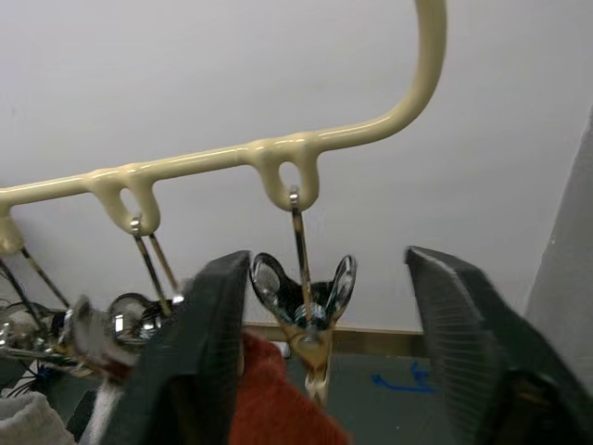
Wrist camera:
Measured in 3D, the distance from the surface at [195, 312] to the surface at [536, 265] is 902 mm.
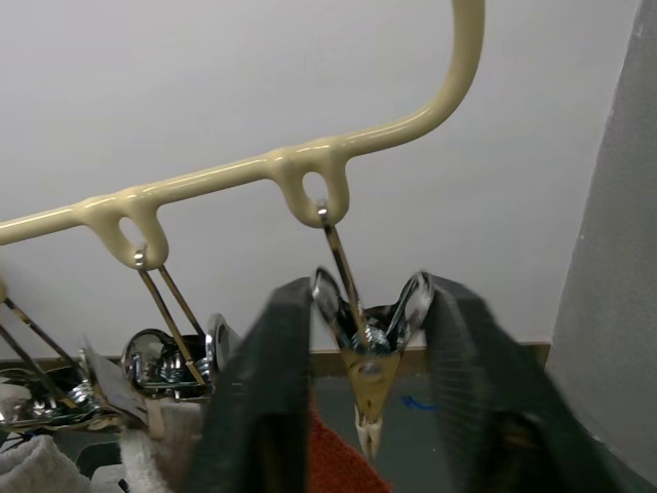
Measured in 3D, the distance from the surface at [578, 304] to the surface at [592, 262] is 99 mm.
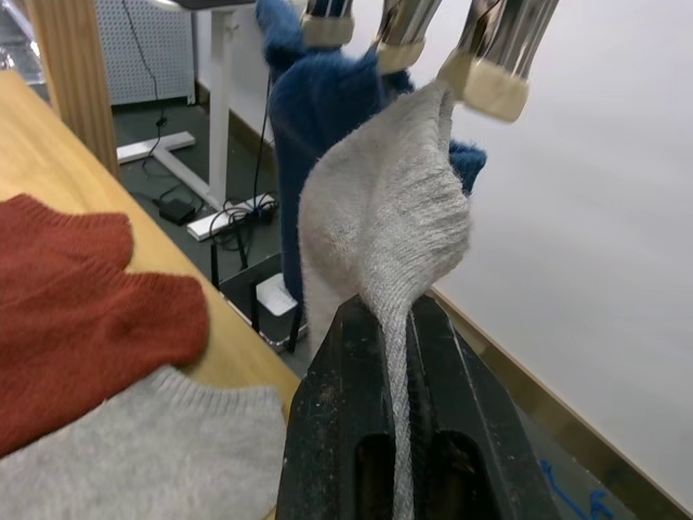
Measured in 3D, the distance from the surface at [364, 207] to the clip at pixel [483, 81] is 35 mm.
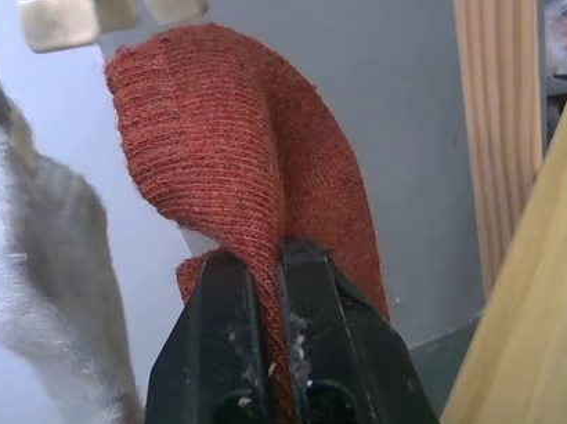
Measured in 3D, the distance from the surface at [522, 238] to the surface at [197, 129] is 282 mm.
